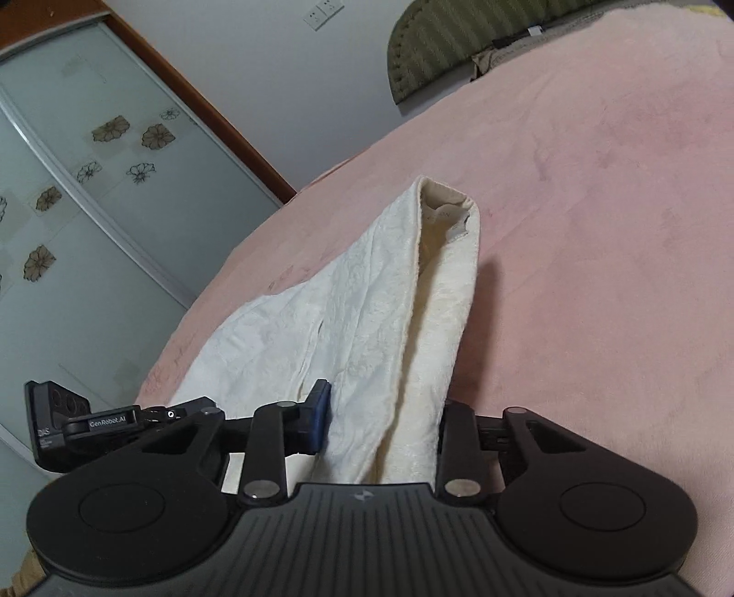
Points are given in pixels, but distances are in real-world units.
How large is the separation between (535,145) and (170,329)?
1.23 m

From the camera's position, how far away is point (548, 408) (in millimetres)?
110

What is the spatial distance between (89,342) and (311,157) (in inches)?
52.91

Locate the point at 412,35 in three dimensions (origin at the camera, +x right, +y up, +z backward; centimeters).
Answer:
(18.2, 112.3, -104.9)

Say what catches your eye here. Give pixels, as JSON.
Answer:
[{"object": "pants", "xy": [367, 312]}]

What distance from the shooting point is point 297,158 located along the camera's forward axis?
1.64 m

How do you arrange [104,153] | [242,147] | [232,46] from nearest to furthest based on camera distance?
1. [104,153]
2. [232,46]
3. [242,147]

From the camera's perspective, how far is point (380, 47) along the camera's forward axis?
1.15 metres

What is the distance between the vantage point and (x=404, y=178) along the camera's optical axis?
0.39 m

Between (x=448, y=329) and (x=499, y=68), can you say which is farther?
(x=499, y=68)

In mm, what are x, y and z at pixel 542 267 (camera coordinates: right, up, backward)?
(88, 22, -156)

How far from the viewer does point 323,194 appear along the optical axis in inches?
24.81

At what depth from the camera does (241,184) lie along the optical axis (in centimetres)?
160.5

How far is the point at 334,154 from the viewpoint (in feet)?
5.21

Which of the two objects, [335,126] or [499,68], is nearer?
[499,68]

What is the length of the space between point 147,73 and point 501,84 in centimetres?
192.3

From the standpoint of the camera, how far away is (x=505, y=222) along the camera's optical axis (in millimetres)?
200

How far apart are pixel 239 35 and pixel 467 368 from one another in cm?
185.0
